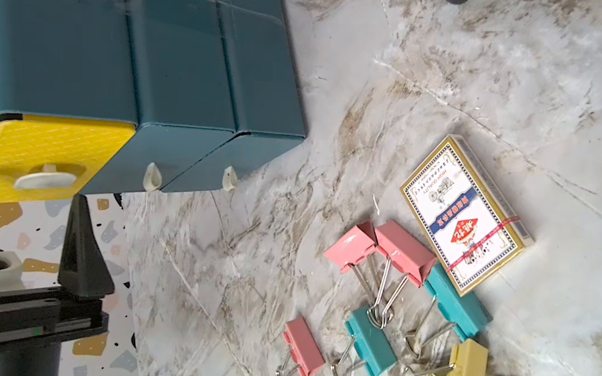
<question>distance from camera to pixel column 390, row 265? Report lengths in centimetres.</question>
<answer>33 centimetres</answer>
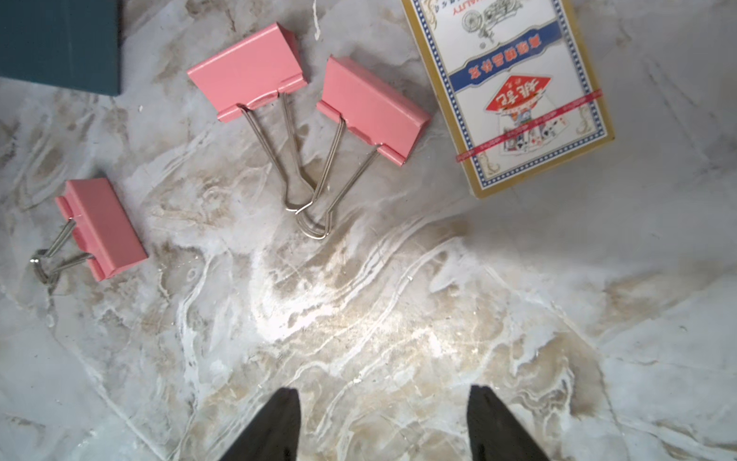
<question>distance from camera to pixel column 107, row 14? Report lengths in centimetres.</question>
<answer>17 centimetres</answer>
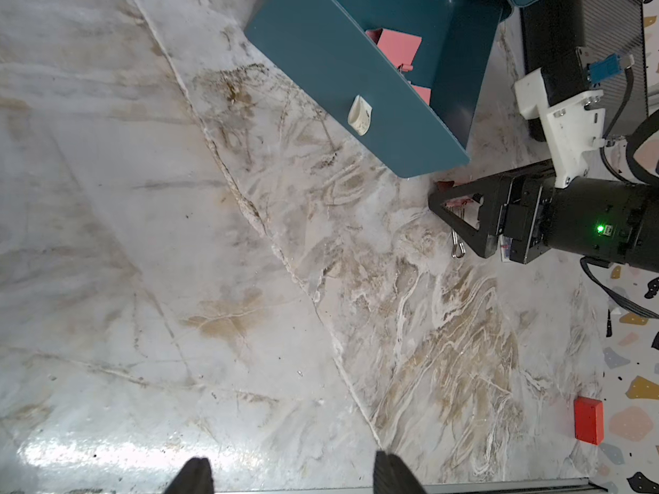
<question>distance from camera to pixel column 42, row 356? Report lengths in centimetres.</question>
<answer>16 centimetres</answer>
